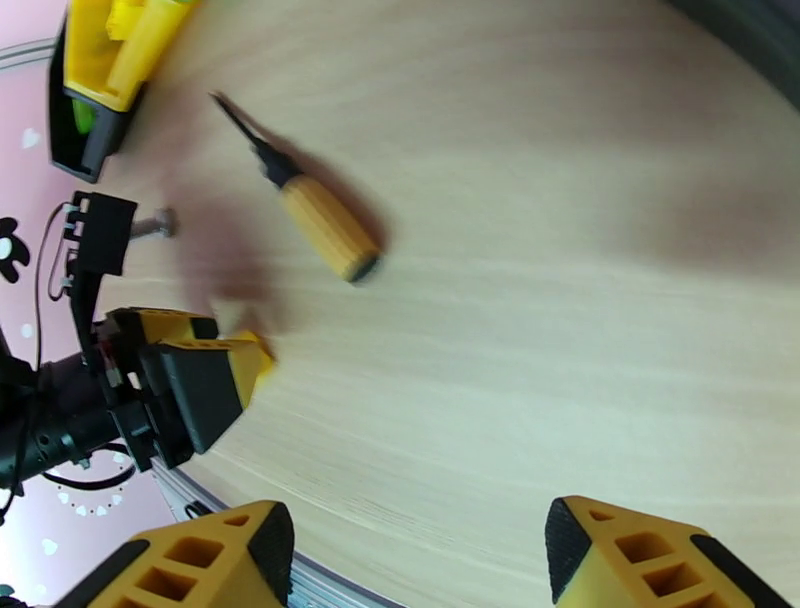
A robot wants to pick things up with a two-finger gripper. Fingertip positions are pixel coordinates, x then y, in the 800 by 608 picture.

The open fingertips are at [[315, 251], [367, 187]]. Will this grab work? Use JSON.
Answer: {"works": true}

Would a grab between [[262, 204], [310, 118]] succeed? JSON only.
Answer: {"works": true}

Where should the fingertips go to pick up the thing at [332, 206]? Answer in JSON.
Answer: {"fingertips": [[270, 190], [297, 134]]}

